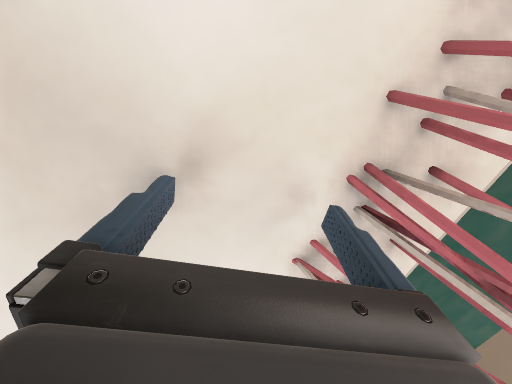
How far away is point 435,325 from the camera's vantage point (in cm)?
6.1

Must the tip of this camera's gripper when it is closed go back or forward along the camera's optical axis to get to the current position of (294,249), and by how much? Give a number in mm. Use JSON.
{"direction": "forward", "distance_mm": 58}

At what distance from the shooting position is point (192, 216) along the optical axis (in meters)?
0.178

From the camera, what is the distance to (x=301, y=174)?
174 millimetres

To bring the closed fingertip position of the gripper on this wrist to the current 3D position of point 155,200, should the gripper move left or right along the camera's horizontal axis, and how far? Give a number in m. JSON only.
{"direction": "left", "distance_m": 0.051}

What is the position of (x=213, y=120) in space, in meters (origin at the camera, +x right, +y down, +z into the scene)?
(-0.030, -0.050, 0.146)

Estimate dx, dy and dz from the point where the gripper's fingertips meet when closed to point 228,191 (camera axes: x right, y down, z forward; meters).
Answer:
(-0.020, -0.008, 0.019)

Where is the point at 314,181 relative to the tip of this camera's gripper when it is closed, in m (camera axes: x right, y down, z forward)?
(0.052, -0.017, 0.026)

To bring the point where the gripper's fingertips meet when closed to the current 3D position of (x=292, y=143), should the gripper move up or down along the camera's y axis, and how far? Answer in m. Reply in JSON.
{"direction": "up", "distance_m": 0.045}

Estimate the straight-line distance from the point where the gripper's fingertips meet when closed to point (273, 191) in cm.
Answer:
3.1

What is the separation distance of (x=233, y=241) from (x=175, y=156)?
92mm

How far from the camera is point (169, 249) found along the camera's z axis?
19.0 centimetres

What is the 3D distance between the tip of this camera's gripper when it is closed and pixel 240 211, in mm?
33

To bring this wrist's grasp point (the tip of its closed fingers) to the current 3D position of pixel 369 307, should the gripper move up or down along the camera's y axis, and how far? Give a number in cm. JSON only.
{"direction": "down", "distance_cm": 2.6}

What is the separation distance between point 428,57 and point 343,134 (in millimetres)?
74

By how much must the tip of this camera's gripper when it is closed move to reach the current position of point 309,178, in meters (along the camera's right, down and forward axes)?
(0.047, -0.019, 0.024)

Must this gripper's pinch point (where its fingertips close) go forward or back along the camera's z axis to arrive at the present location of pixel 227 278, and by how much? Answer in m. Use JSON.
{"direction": "back", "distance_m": 0.092}

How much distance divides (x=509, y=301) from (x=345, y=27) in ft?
0.665

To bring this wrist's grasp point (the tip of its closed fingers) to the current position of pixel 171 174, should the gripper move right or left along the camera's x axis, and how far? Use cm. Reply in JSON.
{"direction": "left", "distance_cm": 6.2}

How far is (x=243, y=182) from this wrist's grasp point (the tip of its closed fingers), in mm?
25
